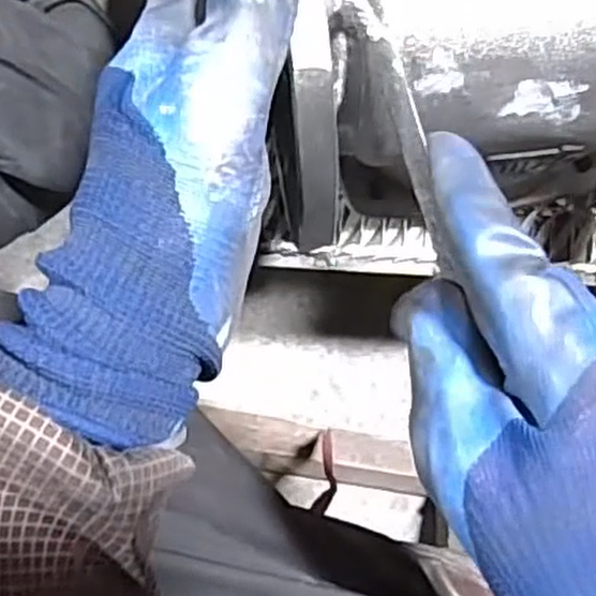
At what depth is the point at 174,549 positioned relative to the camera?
288 millimetres

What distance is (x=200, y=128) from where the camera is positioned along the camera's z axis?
0.21 metres

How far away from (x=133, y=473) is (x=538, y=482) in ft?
0.35

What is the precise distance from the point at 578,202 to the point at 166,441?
0.30m

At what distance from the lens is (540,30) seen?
0.27 meters

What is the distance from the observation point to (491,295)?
9.01 inches

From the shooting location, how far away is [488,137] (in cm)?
30.6

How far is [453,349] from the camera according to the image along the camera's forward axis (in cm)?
24.8

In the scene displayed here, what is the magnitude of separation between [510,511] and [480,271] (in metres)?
0.07

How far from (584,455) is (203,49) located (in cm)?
14.8

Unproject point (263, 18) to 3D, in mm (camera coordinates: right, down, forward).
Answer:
(-9, -77, 216)

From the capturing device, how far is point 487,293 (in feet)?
0.75

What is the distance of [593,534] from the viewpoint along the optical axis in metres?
0.22

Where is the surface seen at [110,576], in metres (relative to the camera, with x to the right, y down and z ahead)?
(-0.050, 0.075, 0.226)

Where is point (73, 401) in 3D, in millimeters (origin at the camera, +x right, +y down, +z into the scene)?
(-57, 26, 211)

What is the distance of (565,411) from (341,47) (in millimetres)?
149

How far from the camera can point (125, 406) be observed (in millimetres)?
218

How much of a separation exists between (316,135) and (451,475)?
0.362 ft
